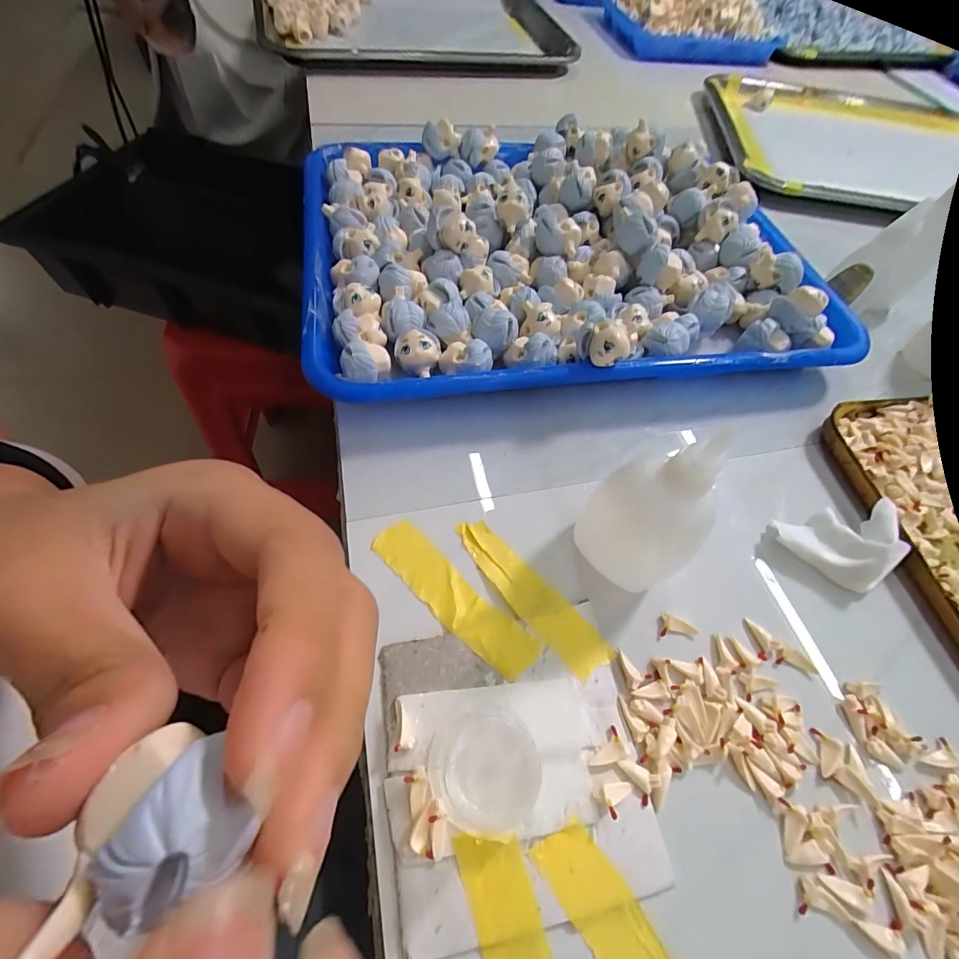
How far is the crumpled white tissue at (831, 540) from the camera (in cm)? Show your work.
Endpoints: (777, 541), (898, 512)
True size ≈ 5.9 cm
Size in pixels = √((898 − 777)² + (541 − 512)²) = 124 px
Focal length ≈ 430 px
Distance from the camera = focal length × true size / size in pixels = 430 × 5.9 / 124 = 20.5 cm
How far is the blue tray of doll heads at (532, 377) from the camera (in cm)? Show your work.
Endpoints: (301, 328), (868, 331)
True size ≈ 37.8 cm
Size in pixels = √((868 − 301)² + (331 − 328)²) = 567 px
Distance from the camera = focal length × true size / size in pixels = 430 × 37.8 / 567 = 28.7 cm
